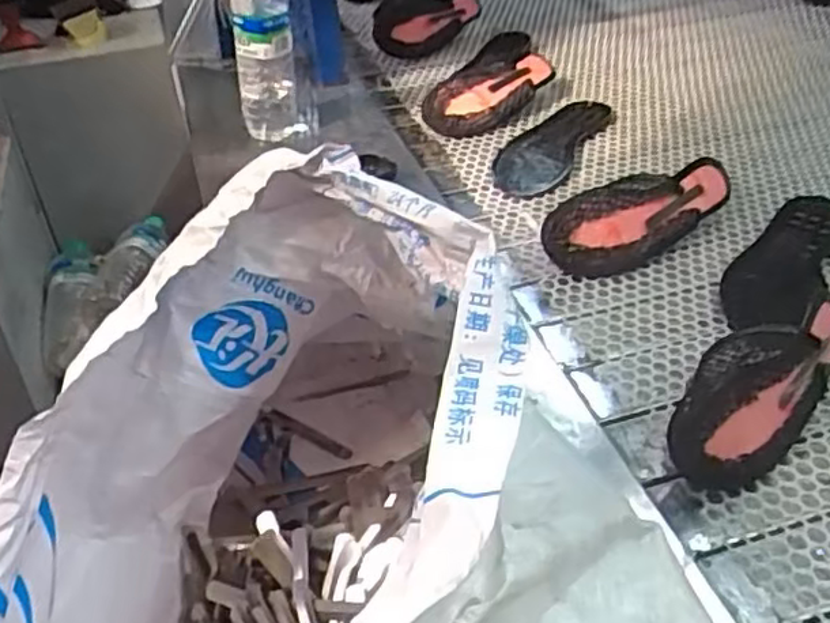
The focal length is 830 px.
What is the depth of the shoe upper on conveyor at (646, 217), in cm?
80.9
